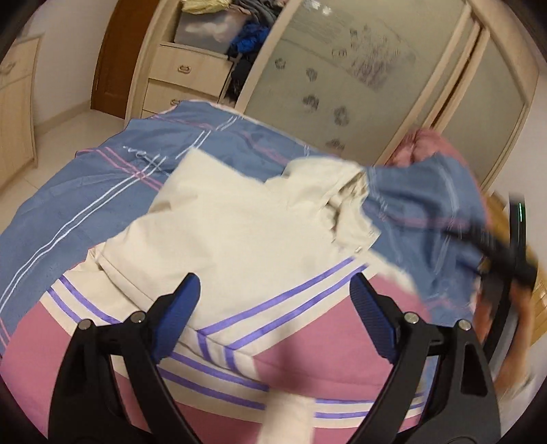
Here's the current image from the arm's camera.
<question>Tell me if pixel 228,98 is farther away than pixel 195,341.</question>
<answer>yes</answer>
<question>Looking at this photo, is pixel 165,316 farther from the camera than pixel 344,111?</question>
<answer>no</answer>
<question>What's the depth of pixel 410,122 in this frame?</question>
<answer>82.4 cm</answer>
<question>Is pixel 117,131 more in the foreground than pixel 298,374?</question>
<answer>no</answer>
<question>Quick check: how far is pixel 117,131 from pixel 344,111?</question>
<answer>149.0 cm</answer>
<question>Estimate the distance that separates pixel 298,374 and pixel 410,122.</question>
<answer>114.1 cm</answer>
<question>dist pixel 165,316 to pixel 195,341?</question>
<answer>9.2 cm</answer>
